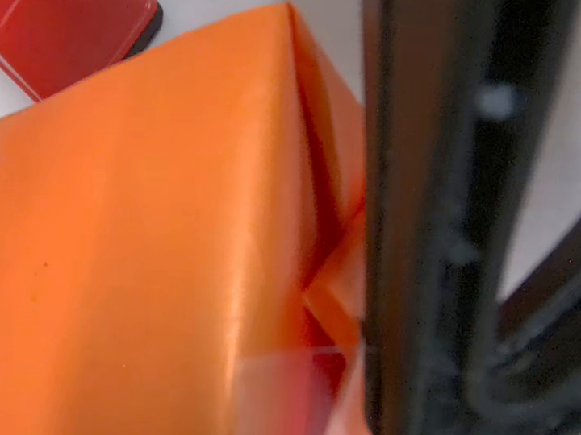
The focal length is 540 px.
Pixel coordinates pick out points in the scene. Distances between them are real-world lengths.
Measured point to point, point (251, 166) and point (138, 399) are 3.9 centimetres apart.
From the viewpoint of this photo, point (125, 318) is 8.5 centimetres away.
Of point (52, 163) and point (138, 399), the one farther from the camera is point (52, 163).
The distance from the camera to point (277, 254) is 8.5 centimetres.
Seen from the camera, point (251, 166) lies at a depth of 8.8 centimetres.
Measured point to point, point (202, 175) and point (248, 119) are 1.1 centimetres apart.
